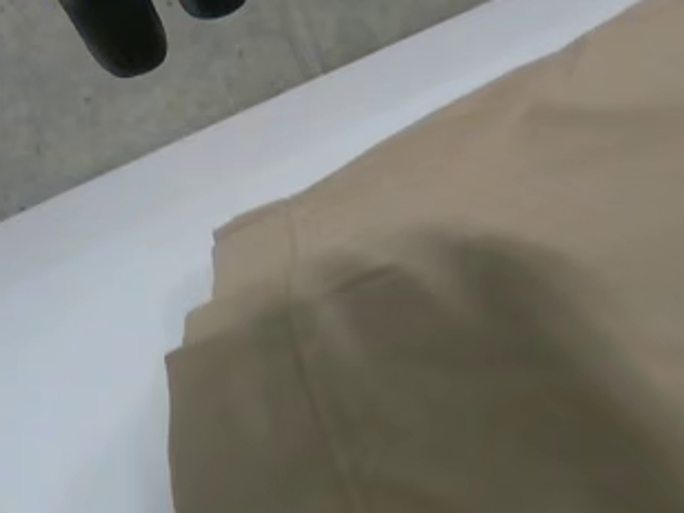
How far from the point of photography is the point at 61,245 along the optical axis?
559 mm

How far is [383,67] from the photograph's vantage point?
0.630 m

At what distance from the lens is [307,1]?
25.65 inches

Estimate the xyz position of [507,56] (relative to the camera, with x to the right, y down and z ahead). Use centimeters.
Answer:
(11.2, -13.5, 57.8)

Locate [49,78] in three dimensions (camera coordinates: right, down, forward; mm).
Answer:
(-192, -118, 614)

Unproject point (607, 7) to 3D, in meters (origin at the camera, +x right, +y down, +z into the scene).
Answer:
(0.187, -0.176, 0.595)

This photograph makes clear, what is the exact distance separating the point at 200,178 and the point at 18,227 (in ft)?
0.432

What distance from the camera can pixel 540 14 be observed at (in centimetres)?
62.2

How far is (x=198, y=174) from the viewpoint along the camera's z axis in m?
0.577

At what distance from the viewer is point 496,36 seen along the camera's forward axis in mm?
616

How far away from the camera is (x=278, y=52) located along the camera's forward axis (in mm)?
656

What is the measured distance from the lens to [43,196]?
24.88 inches

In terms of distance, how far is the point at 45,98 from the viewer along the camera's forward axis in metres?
0.616
